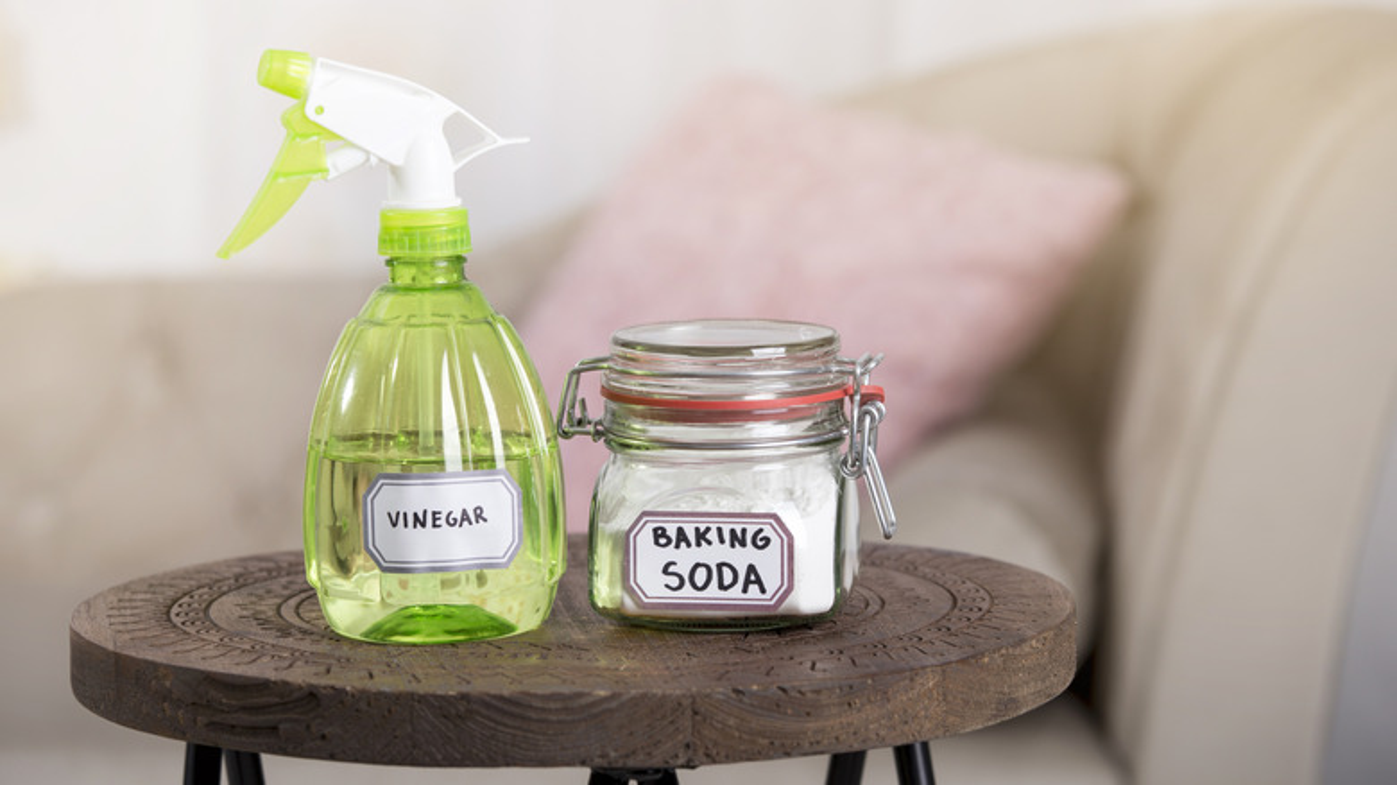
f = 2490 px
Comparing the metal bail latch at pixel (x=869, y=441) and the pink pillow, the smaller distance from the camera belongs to the metal bail latch.
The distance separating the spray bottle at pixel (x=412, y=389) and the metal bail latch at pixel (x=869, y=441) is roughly 18.6 cm.
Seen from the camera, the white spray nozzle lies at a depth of 97.8 cm.
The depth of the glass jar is 98.0 cm.
